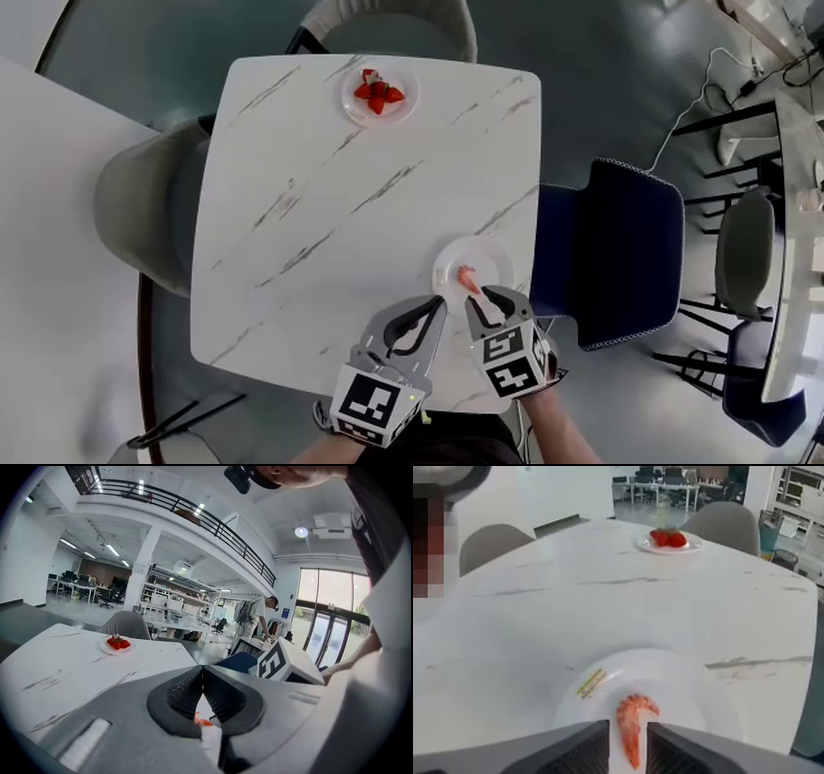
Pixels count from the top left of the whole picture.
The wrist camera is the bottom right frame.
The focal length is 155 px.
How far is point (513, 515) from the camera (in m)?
2.988
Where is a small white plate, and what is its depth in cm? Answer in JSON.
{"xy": [656, 677], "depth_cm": 15.7}
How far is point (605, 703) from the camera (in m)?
0.147
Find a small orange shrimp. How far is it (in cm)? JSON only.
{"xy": [600, 704], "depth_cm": 14.6}
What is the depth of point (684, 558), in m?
0.374
